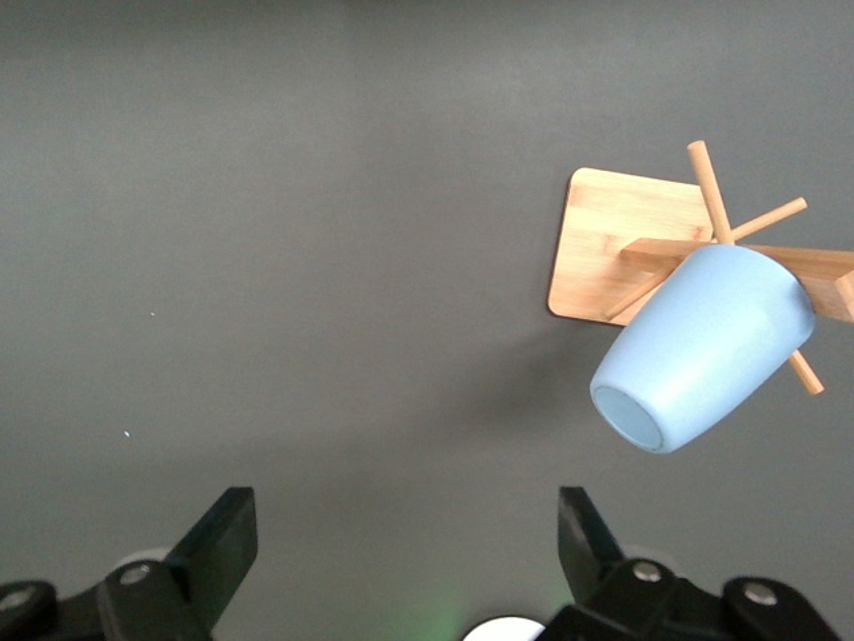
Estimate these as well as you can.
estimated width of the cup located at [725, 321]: 7 cm
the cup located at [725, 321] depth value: 26 cm
